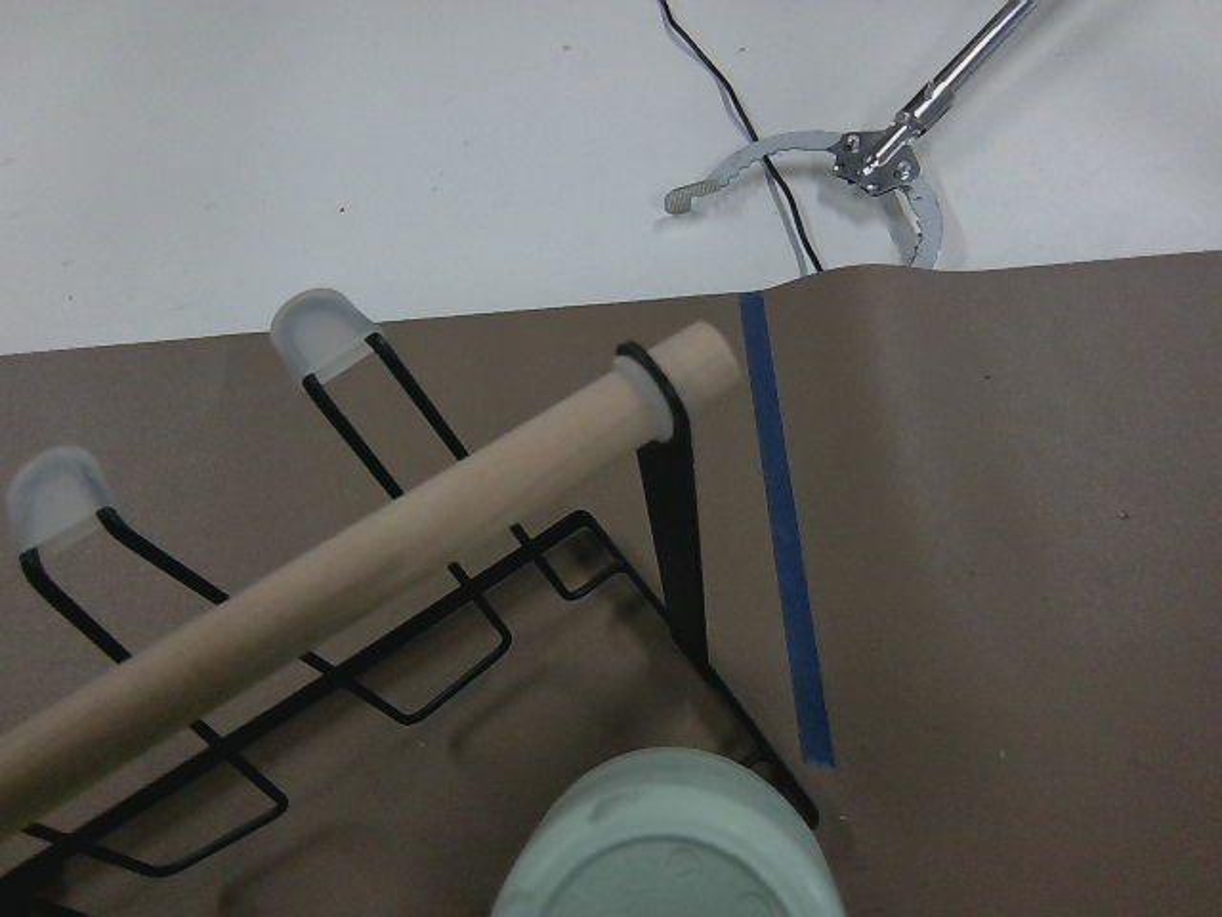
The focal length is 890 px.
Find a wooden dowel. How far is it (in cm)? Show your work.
Pixel: (252, 635)
Opposite edges: (290, 562), (333, 632)
Size in pixels = √((333 - 290)² + (632 - 562)²) = 82 px
Physical size ≈ 1.3 cm
Depth = focal length · physical size / size in pixels = 890 · 1.3 / 82 = 14.1 cm
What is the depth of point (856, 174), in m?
0.53
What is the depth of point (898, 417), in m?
0.35
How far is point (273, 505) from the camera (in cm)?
35.7
